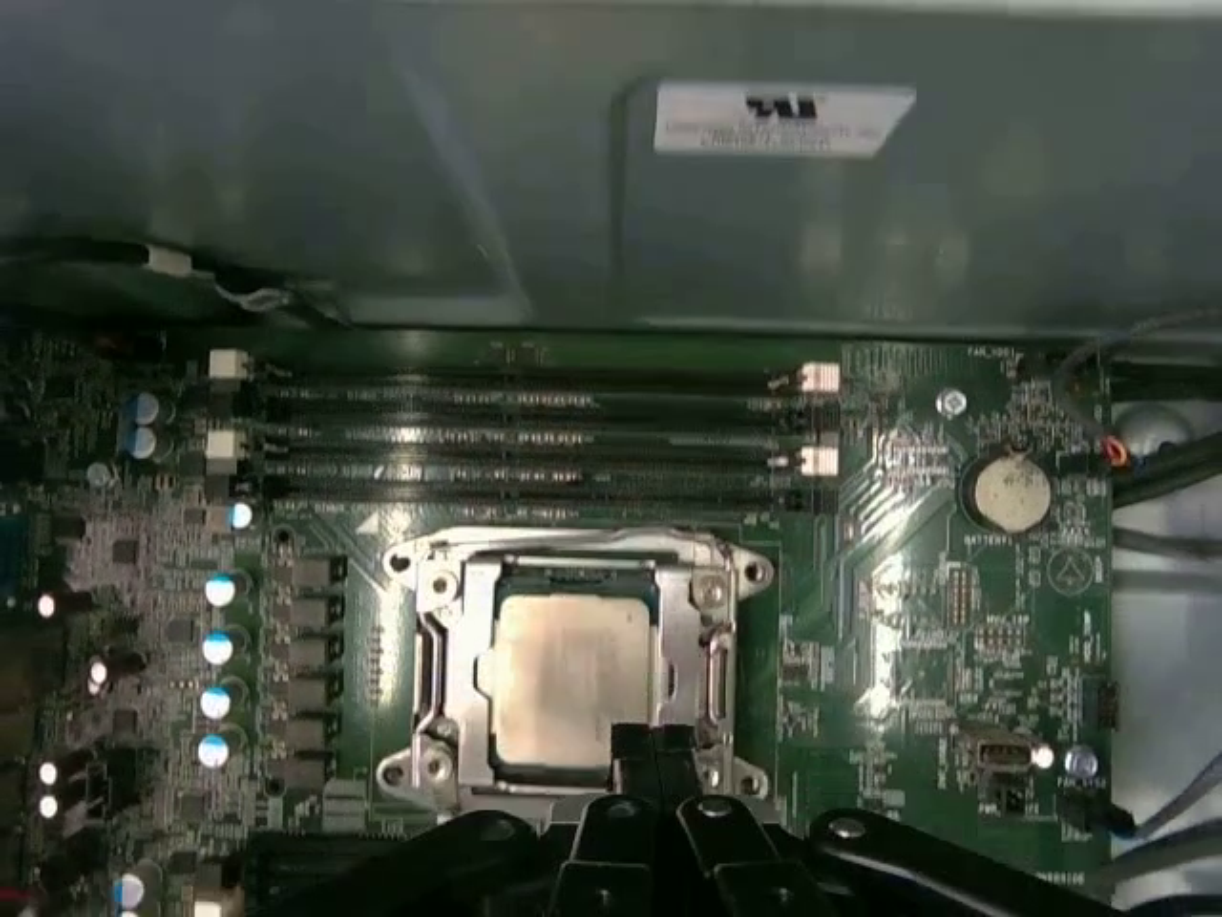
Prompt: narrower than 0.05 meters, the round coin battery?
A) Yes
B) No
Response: A

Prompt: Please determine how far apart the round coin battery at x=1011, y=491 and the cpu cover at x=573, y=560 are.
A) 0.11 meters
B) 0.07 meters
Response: A

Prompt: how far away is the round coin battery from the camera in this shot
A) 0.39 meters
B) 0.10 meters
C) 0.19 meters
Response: C

